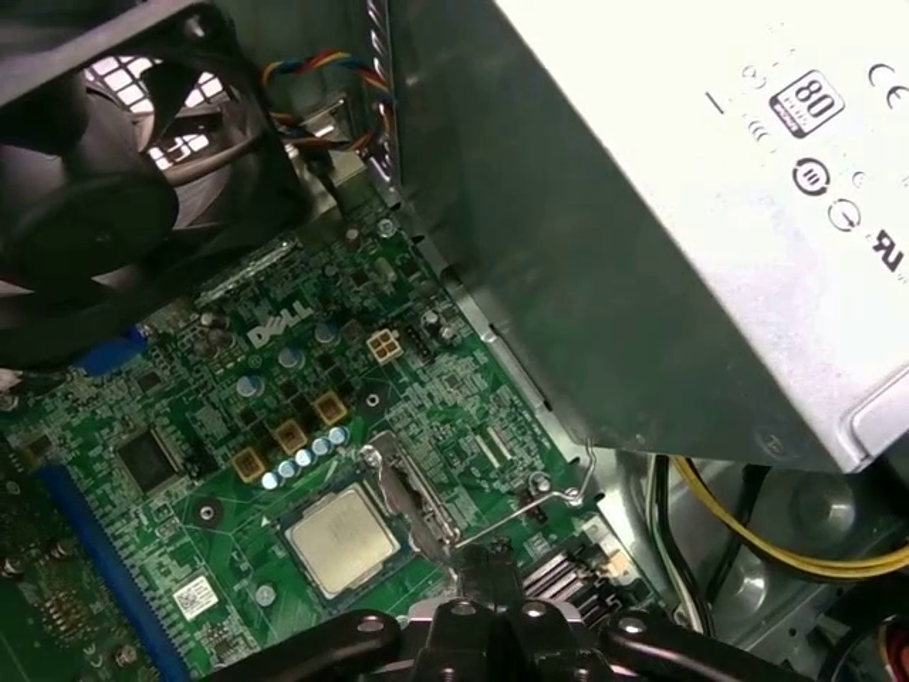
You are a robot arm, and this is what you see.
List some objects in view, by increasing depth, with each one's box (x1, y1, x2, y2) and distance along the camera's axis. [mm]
- silver power supply unit: [391, 0, 909, 472], 90 mm
- black cooling fan: [0, 0, 311, 368], 123 mm
- yellow cable: [673, 458, 909, 580], 163 mm
- multicolored fan wire: [261, 50, 393, 152], 185 mm
- blue expansion slot: [37, 465, 190, 682], 203 mm
- blue expansion slot: [74, 325, 148, 377], 210 mm
- green computer motherboard: [0, 199, 582, 682], 211 mm

